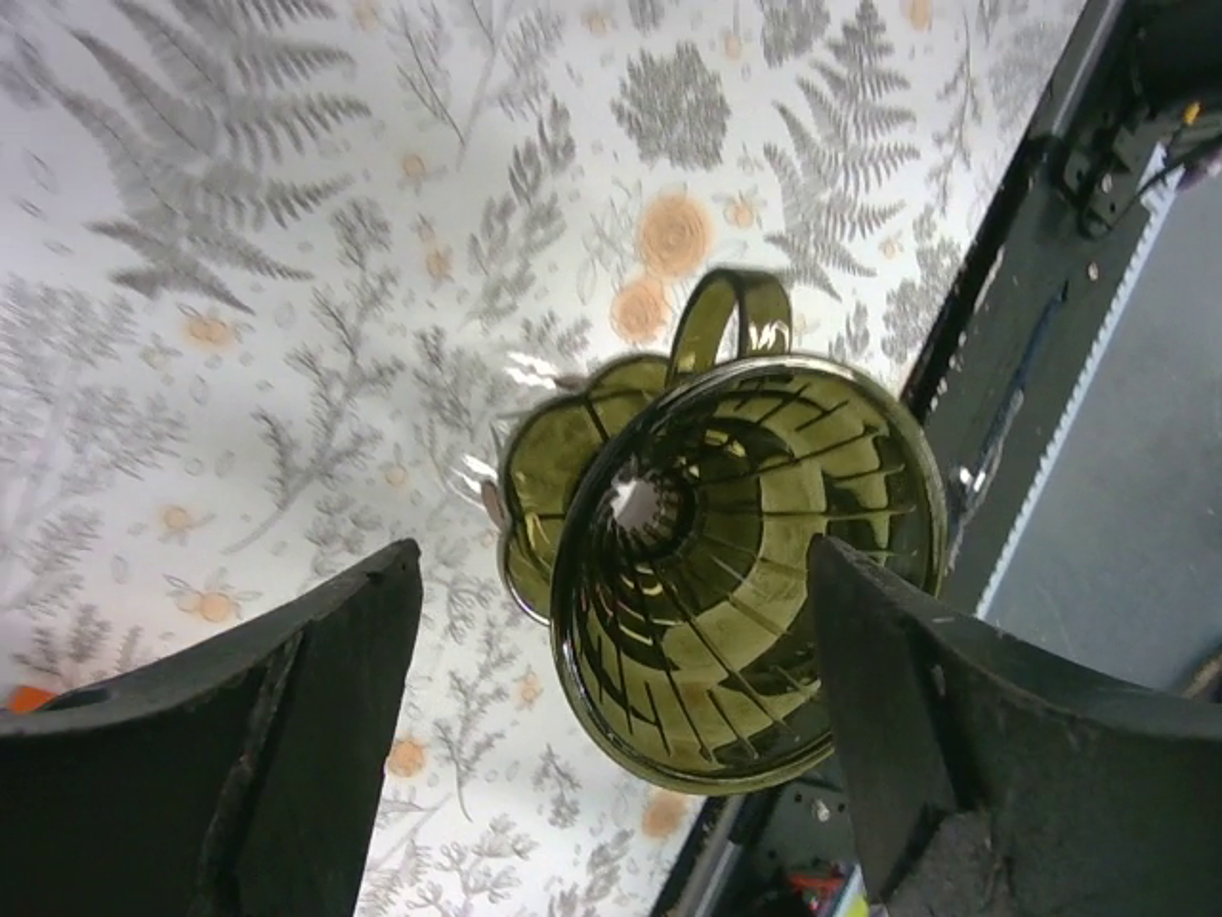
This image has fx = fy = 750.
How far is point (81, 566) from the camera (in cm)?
29.6
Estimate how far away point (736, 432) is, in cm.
21.1
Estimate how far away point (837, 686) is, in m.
0.129
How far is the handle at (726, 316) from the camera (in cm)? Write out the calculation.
Real span ≈ 2.7 cm
Opposite edges: (678, 330), (789, 300)
Span in pixels = √((789 - 678)² + (330 - 300)²) = 115 px
Depth = focal length × real span / span in pixels = 750 × 2.7 / 115 = 17.6 cm
